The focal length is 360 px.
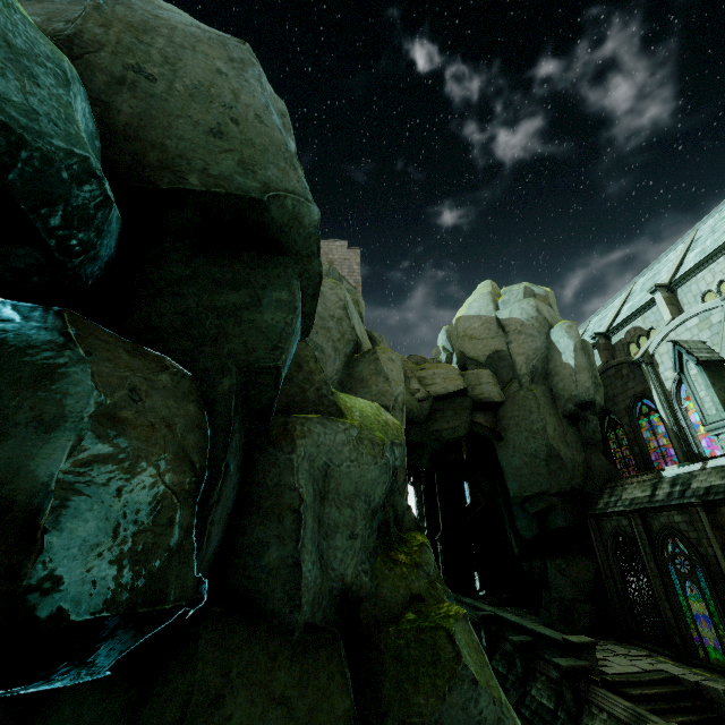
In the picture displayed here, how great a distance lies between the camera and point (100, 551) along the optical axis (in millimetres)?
2875

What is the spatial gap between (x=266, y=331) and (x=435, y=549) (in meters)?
38.6

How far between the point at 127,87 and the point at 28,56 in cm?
149

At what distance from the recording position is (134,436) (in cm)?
336

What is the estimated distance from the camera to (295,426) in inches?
224

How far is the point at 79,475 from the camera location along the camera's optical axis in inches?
113

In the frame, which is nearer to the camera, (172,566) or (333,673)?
(172,566)

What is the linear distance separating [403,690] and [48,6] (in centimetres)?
1023

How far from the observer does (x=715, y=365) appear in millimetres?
13508

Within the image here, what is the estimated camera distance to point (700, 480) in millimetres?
14812

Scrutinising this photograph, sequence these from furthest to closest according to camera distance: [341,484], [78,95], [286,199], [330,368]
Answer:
1. [330,368]
2. [341,484]
3. [286,199]
4. [78,95]

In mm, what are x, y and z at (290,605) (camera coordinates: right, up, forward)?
(-891, -3009, 4488)

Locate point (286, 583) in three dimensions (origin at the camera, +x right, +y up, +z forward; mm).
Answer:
(-971, -2814, 4605)

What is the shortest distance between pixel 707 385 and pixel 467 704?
14630 millimetres

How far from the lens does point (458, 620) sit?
5.48 m

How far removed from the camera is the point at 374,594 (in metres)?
5.89

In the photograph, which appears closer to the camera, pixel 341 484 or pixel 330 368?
pixel 341 484

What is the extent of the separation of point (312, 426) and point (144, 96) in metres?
4.90

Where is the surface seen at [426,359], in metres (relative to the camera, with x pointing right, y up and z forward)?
(5.27, 0.23, 29.88)

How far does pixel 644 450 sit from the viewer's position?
21375 mm

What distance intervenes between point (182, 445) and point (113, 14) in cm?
542

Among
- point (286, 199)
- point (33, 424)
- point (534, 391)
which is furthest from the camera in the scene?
point (534, 391)

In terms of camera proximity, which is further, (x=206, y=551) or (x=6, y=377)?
(x=206, y=551)
